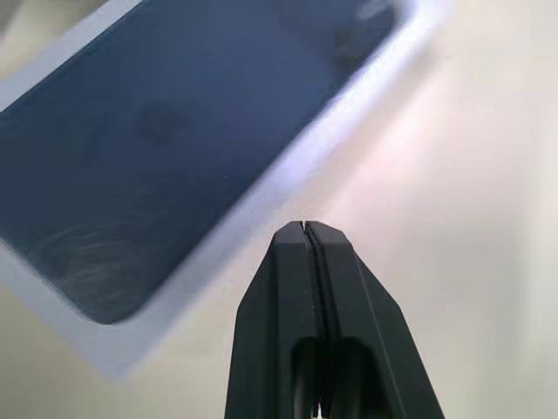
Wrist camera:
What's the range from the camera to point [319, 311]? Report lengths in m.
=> 0.065 metres.
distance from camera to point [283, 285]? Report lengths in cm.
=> 6.5 centimetres.
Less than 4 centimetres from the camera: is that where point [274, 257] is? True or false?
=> False.
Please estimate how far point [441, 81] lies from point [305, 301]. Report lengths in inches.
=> 5.8 inches.
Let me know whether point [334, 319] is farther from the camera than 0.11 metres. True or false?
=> False.
